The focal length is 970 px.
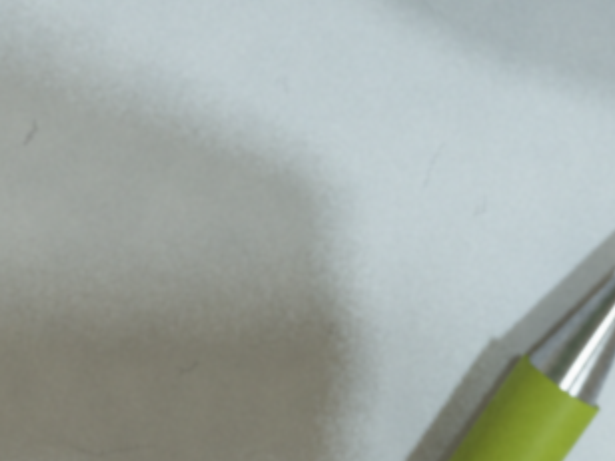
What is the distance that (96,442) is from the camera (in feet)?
0.501

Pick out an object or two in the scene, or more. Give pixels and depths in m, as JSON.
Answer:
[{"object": "marker", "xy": [518, 444], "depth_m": 0.136}]

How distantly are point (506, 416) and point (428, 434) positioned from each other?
16 mm

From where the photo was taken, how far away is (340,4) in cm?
14.2

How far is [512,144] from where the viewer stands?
0.471 ft

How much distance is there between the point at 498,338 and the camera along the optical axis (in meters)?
0.148

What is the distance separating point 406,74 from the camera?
0.468 ft

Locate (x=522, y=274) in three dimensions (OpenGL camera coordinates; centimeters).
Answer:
(3.3, -0.7, -14.6)

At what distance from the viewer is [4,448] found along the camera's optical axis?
153 mm

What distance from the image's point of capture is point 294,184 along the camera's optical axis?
0.146 metres

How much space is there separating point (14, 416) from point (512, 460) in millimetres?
76

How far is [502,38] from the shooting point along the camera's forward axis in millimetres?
141

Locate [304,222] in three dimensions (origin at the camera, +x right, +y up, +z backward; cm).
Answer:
(0.0, 0.1, -14.6)
